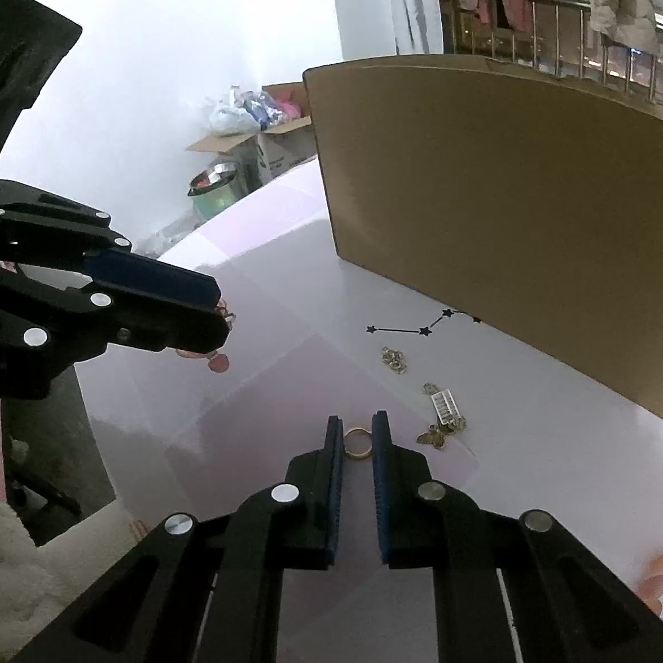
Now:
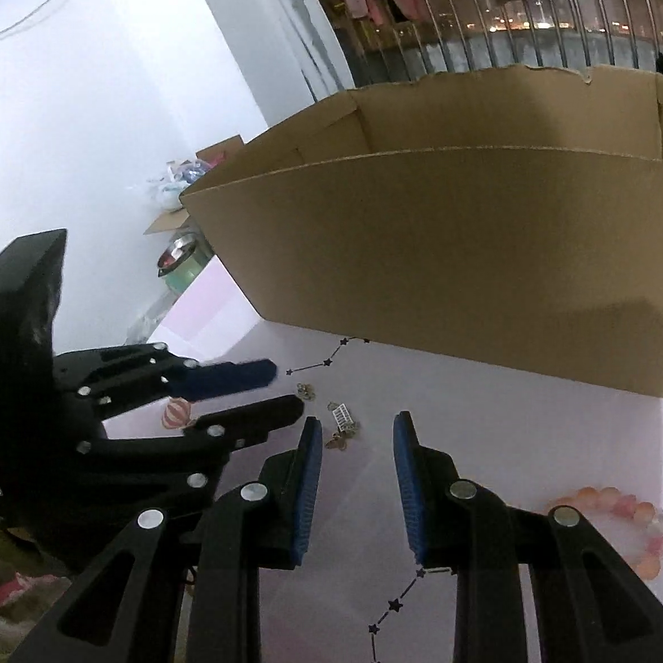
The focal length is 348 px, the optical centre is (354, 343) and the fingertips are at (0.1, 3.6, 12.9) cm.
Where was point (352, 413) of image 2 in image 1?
[458, 405]
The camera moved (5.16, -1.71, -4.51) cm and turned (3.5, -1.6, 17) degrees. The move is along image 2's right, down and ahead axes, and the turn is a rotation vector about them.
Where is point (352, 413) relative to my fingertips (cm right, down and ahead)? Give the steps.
In image 1: (458, 405)
Lens distortion: small
Corrected for the turn = (458, 405) rotated by (-3.5, 1.6, -17) degrees = (487, 392)
Disparity in x = 487 − 352 = 135 px
Pixels from centre = 487 − 354 = 133 px
Depth = (focal length × move right − pixels from centre × move ahead) ÷ disparity = (348 × 5.16 − 133 × (-4.51)) ÷ 135 = (1795.68 − (-599.83)) ÷ 135 = 2395.51 ÷ 135 = 17.7 cm
Right of the camera = (x − centre x) × depth ÷ focal length = (352 − 354) × 17.7 ÷ 348 = -0.1 cm
Down from the camera = (y − centre y) × depth ÷ focal length = (413 − 343) × 17.7 ÷ 348 = 3.6 cm
From the fingertips = (right, down, depth) − fingertips = (-0.1, 3.6, 17.7) − (0.1, 3.6, 12.9) = (-0.2, 0.0, 4.8) cm
Would the fingertips close on that exact spot? no
